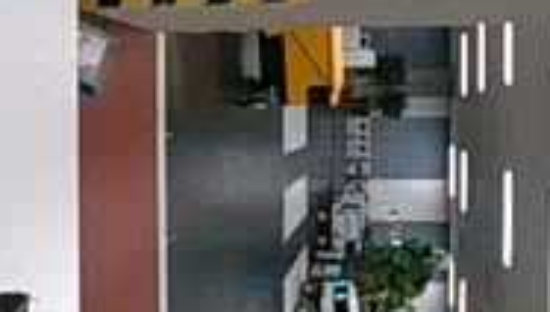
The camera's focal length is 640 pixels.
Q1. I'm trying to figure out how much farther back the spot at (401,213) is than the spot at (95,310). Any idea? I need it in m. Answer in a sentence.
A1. The spot at (401,213) sits 7.48 m further back.

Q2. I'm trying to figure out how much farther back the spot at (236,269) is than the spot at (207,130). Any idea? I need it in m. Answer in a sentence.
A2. The spot at (236,269) sits 0.79 m further back.

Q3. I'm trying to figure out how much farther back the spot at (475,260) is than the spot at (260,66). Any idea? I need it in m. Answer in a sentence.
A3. The spot at (475,260) sits 3.89 m further back.

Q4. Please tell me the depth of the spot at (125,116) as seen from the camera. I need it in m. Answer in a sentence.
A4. I'd say 2.70 m.

